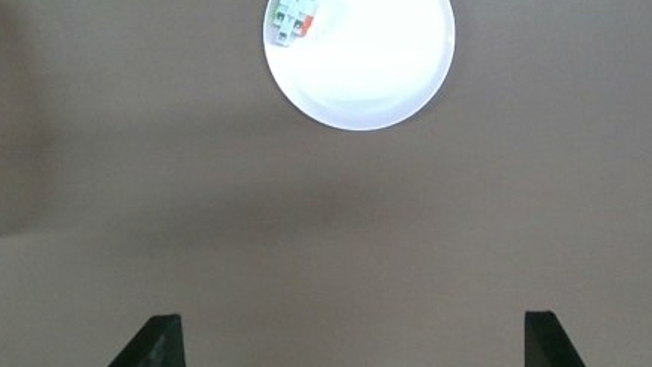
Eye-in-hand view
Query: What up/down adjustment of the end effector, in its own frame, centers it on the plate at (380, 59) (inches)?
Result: up 2.6 in
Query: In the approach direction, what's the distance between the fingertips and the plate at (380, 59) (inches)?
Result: 16.6 in
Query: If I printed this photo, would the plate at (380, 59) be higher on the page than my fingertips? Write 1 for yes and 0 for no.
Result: 1
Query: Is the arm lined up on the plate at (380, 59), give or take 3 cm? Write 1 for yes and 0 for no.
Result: 0
